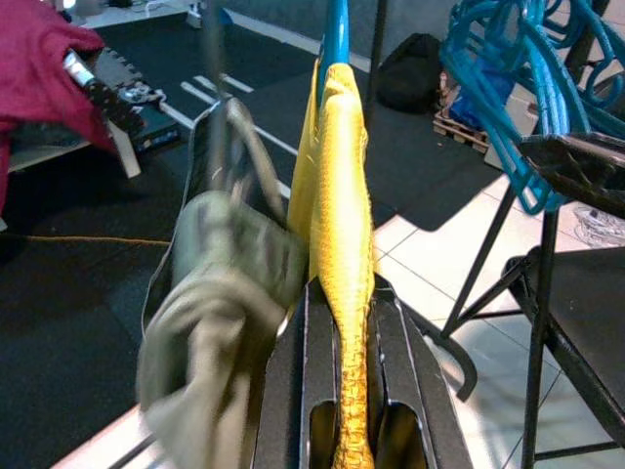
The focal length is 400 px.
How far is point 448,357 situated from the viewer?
882 mm

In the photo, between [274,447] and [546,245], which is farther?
[546,245]

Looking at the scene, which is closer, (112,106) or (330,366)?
(330,366)

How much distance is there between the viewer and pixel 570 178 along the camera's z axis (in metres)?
0.160

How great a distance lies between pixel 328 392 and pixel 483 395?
924 mm

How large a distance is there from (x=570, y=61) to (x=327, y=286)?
56.0cm

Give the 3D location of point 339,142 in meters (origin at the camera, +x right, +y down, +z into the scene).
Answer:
(0.006, -0.025, 0.110)

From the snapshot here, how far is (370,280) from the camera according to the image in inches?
3.31

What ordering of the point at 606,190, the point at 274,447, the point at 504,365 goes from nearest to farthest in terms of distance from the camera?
the point at 274,447, the point at 606,190, the point at 504,365

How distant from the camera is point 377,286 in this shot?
0.281 ft

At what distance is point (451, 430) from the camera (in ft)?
0.209

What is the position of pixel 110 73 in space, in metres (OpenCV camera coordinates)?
(-0.597, -0.467, 1.150)

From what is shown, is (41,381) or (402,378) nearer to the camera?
(402,378)

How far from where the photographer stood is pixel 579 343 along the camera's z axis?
0.577 metres

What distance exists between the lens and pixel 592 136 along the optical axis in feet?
0.501

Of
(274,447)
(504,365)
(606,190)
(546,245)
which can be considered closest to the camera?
(274,447)

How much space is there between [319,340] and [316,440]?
0.017 meters

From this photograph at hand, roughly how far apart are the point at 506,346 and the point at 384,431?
3.313 feet

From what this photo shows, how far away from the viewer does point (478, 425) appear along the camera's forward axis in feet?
2.623

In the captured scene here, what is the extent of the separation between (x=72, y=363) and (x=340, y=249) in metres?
0.927

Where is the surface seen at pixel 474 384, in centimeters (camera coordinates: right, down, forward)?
(32.8, 31.2, 82.2)

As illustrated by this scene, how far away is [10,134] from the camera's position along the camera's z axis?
103.9cm
